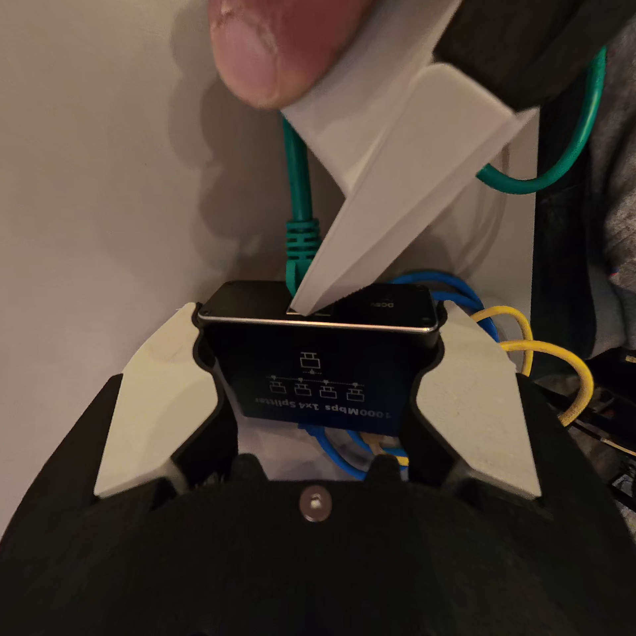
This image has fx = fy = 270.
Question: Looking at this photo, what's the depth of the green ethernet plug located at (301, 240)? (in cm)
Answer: ~9.4 centimetres

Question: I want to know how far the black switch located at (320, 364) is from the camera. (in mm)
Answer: ~104 millimetres

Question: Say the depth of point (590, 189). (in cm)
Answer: ~23.9 centimetres

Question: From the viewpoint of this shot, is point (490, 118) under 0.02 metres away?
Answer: no

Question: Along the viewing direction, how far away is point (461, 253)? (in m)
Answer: ~0.187 metres

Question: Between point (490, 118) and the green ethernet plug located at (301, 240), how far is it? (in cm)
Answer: ~6.5 centimetres

